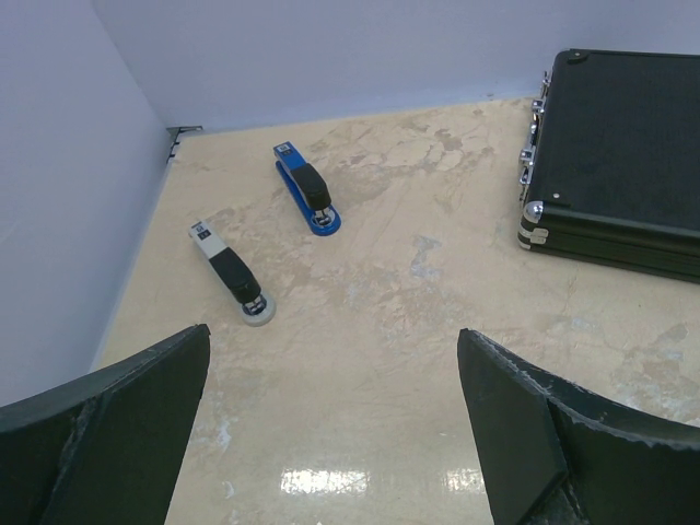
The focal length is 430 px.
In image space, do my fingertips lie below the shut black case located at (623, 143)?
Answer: yes
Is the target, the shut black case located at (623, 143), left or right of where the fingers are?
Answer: right
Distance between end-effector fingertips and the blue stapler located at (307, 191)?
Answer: 13.3 inches
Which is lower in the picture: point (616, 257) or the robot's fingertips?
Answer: the robot's fingertips
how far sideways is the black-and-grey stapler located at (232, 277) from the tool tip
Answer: left 4.3 inches
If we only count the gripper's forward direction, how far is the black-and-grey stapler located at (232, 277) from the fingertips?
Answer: 7.3 inches
